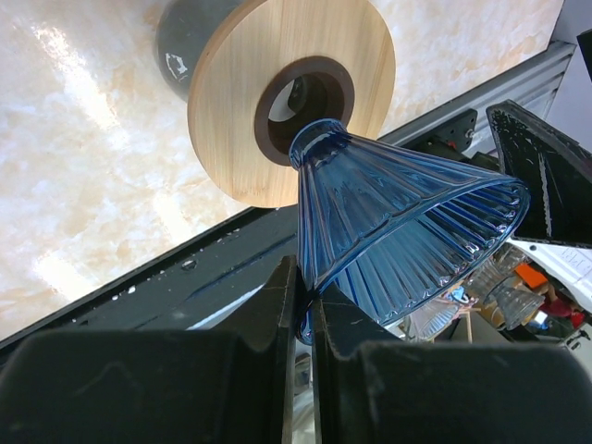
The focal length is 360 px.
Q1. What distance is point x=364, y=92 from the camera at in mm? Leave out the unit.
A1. 202

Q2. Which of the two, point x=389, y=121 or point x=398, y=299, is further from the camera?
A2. point x=389, y=121

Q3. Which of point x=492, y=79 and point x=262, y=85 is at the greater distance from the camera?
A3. point x=492, y=79

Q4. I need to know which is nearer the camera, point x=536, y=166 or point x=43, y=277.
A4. point x=536, y=166

